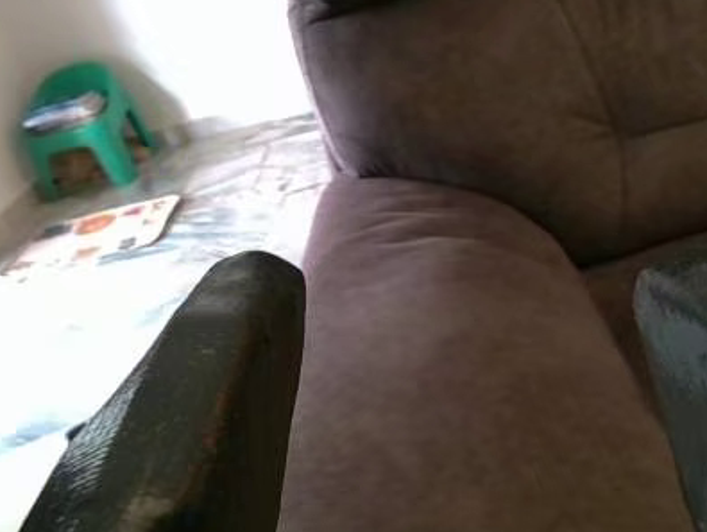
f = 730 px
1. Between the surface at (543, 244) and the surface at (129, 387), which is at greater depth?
The surface at (543, 244), I'd say.
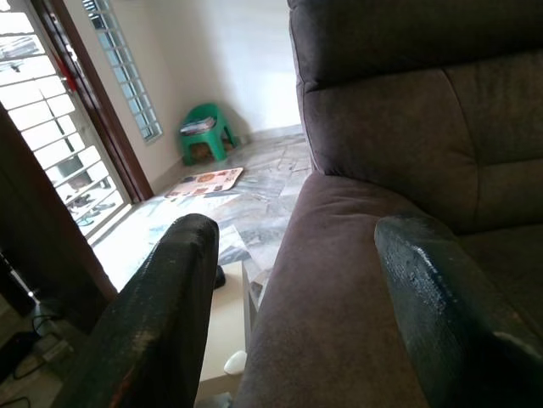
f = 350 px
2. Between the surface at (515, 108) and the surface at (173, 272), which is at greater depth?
The surface at (515, 108), I'd say.
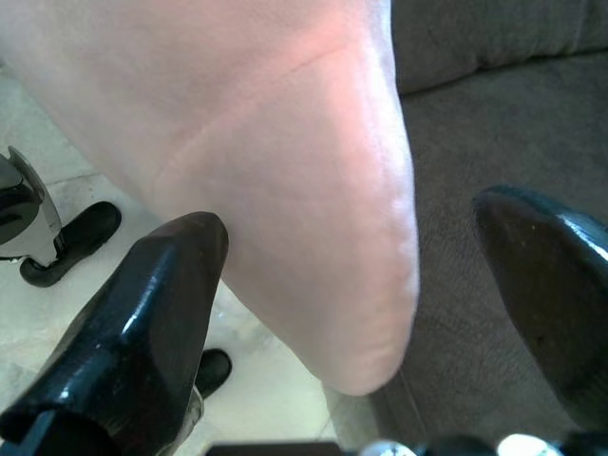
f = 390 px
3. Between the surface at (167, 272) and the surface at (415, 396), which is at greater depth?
The surface at (415, 396), I'd say.
